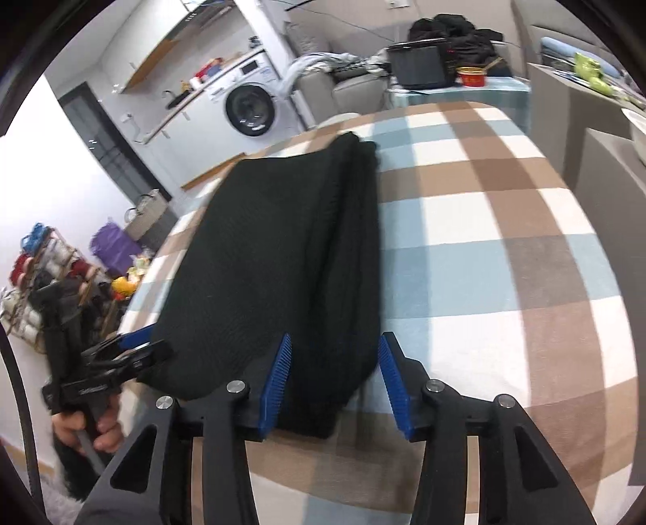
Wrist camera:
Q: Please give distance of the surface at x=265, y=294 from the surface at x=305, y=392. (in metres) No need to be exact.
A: 0.09
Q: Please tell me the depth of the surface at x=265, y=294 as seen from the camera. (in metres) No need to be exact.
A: 0.19
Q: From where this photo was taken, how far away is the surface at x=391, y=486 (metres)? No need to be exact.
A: 0.10
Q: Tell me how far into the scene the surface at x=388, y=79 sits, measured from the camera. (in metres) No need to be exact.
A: 1.15
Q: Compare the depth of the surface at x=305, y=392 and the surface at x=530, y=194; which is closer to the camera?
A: surface at x=305, y=392
